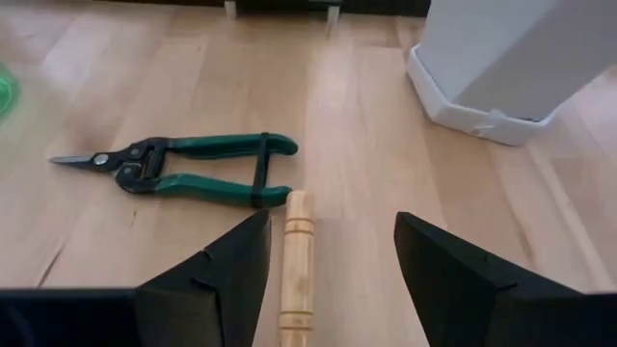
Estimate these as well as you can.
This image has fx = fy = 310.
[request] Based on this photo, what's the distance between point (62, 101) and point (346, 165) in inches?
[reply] 9.2 in.
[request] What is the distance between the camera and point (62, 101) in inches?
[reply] 9.8 in.
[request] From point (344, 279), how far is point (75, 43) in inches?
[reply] 12.6 in.
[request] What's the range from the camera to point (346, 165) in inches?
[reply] 8.9 in.
